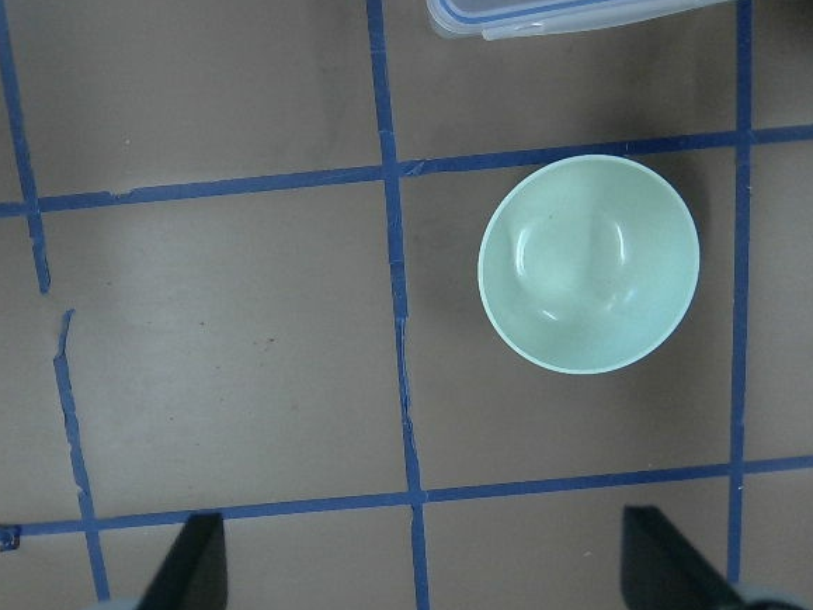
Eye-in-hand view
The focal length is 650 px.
### How far is the green bowl seen at (587, 266) from the end of the gripper fingers in cm?
32.8

